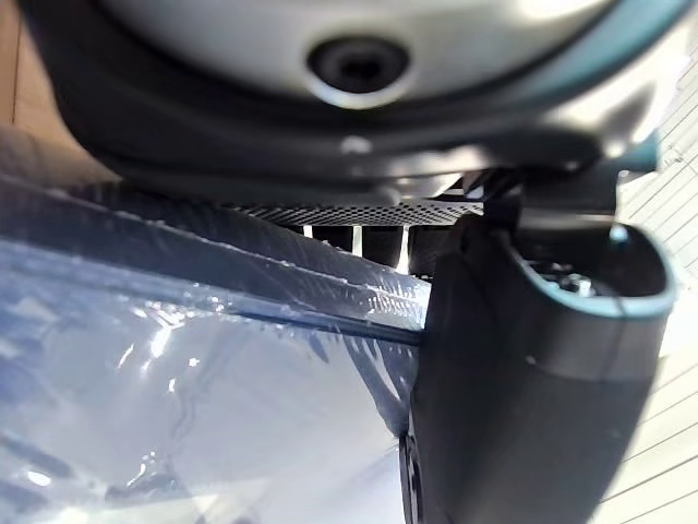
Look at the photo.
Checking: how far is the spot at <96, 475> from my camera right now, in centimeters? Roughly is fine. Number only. 7
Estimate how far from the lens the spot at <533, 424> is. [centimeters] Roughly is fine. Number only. 5
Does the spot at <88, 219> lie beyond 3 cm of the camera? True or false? true
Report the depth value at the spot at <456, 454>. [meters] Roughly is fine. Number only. 0.07
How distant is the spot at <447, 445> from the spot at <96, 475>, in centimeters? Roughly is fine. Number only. 8
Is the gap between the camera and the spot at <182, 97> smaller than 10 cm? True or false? true
